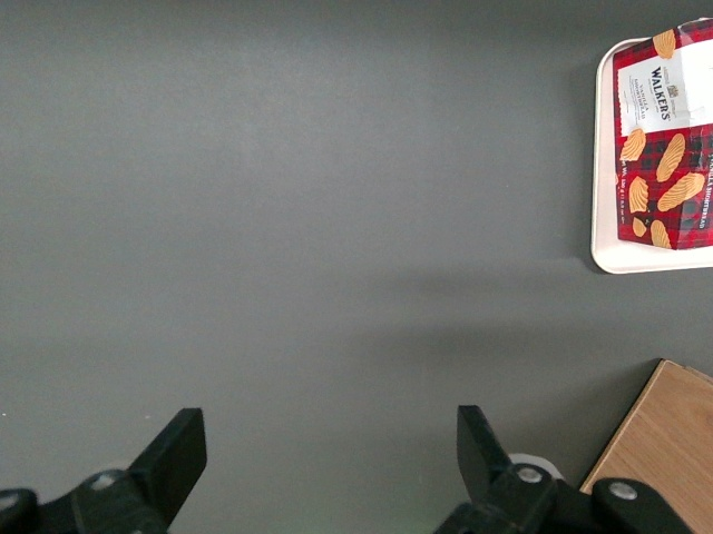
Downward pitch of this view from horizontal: 78°
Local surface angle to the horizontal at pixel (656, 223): 85°
